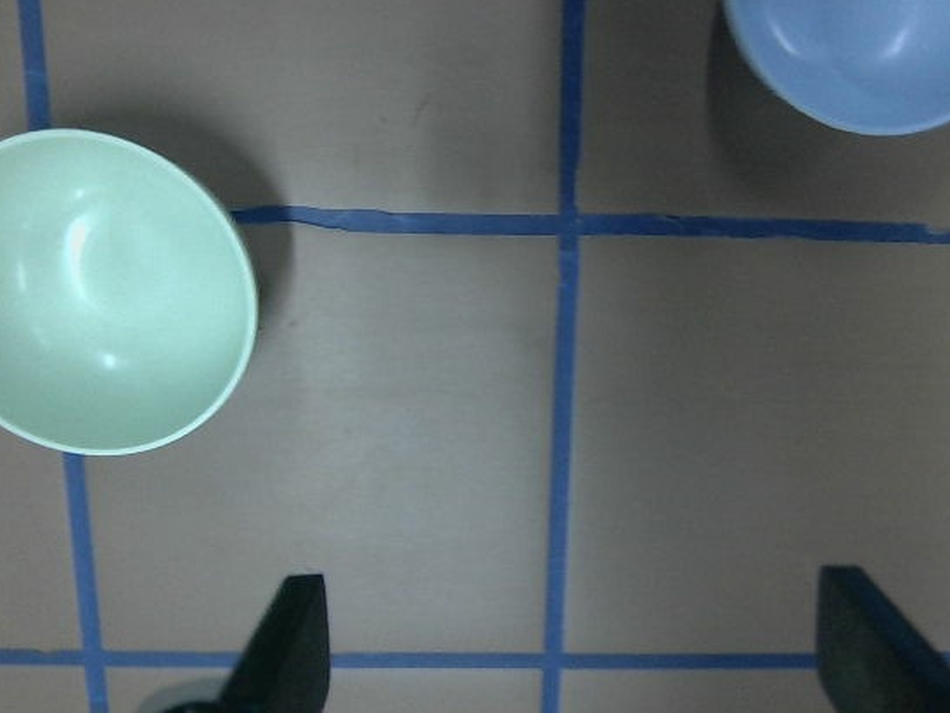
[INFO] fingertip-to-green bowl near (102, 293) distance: 30 centimetres.
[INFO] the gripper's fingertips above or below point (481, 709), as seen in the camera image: Above.
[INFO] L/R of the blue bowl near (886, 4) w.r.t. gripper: Right.
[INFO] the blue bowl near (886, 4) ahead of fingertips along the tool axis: 22 centimetres.
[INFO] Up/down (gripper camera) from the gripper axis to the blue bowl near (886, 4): Up.
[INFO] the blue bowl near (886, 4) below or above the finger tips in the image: Above.
